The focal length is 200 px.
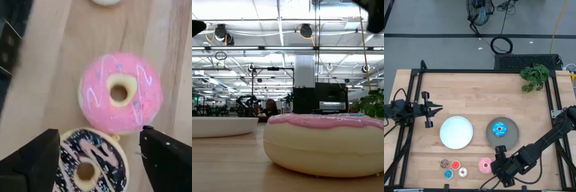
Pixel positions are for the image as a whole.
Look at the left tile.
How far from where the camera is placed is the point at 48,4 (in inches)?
8.81

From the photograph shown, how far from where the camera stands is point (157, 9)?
233 mm

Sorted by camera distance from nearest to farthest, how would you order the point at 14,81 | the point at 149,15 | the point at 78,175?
the point at 78,175
the point at 14,81
the point at 149,15

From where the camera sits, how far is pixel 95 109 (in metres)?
0.18

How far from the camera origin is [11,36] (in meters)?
0.18

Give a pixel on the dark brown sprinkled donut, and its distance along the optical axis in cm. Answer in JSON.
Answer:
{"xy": [89, 169], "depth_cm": 17.5}

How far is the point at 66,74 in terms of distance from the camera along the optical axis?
0.21m

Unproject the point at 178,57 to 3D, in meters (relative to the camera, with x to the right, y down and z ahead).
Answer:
(0.090, -0.042, 0.224)

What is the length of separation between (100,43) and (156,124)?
0.11 meters

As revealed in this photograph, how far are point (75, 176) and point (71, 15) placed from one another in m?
0.17

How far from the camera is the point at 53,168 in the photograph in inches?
3.37

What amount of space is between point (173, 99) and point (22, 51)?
17.3 centimetres

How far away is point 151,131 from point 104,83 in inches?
3.77

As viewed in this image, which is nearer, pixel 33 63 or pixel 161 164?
pixel 161 164

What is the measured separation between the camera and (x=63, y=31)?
0.22 m

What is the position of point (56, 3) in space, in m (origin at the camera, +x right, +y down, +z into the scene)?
(-0.046, -0.106, 0.224)

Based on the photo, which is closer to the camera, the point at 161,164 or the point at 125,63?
the point at 161,164

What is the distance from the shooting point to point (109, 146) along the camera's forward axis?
174mm
